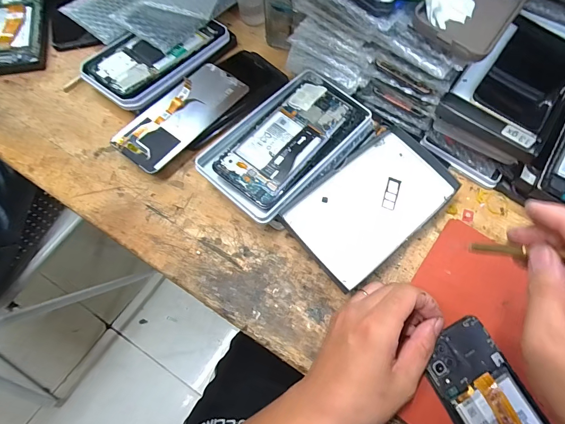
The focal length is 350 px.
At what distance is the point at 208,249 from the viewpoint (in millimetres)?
366

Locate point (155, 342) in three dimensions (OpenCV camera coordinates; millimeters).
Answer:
(-341, 355, 986)

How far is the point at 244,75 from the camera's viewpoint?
1.434 feet

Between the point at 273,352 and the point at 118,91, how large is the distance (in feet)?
1.073

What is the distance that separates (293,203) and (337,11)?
0.199 meters

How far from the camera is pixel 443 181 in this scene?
14.65 inches

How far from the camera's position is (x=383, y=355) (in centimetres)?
25.2

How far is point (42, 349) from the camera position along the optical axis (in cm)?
94.5

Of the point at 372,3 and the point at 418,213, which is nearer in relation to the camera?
the point at 372,3

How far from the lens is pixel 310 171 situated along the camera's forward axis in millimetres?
366

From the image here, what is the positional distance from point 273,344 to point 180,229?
15.1 cm

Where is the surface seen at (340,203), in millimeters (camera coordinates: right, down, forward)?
(62, -9, 363)

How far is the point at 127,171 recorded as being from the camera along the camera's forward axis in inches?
15.89

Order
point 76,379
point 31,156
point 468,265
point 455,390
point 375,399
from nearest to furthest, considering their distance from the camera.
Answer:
1. point 375,399
2. point 455,390
3. point 468,265
4. point 31,156
5. point 76,379

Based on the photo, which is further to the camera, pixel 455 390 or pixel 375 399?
pixel 455 390

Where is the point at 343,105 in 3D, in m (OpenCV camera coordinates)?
(0.069, -0.119, 0.387)

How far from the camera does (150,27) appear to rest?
0.436 metres

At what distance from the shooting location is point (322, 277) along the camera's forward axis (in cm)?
35.2

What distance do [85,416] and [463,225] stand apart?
0.985 m

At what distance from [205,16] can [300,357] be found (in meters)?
0.419

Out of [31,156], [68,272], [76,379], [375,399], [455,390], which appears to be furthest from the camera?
[68,272]

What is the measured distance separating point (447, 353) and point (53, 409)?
0.969 meters

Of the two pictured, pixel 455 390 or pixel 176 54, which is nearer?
pixel 455 390
